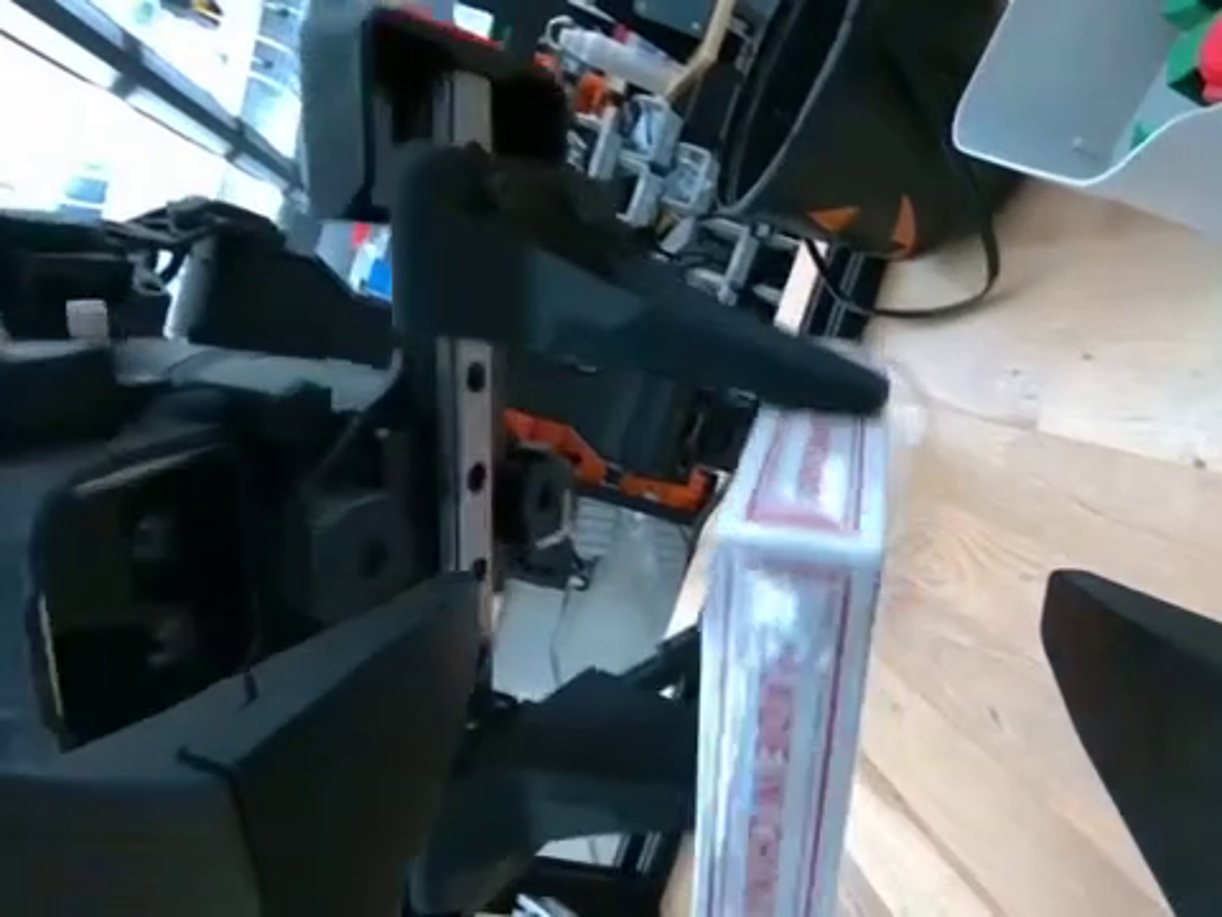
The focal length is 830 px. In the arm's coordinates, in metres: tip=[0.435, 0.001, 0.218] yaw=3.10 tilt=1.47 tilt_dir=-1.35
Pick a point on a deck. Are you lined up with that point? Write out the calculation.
Deck: at (785, 640)
Spot straight below the gripper: right of the image
Offset right in the image ≈ 0.012 m (measured parallel to the ground, though from here the point appears left of the landing spot)
Offset up in the image ≈ -0.017 m
Image right, in the arm's axes = (cos(yaw), sin(yaw)) = (cos(3.10), sin(3.10)) = (-0.999, 0.042)
Image up, in the arm's axes = (-sin(yaw), cos(yaw)) = (-0.042, -0.999)
Move = offset right × image right + offset up × image up = 0.012 × (-0.999, 0.042) + (-0.017) × (-0.042, -0.999) = (-0.011, 0.017) m
Goal = tip + move = (0.435, 0.001) + (-0.011, 0.017) = (0.424, 0.018) m
Length of the move = √((-0.011)² + 0.017²) = 0.02025 m
Lined up (within 0.02 m)? 0.02025 ≥ 0.02, so no
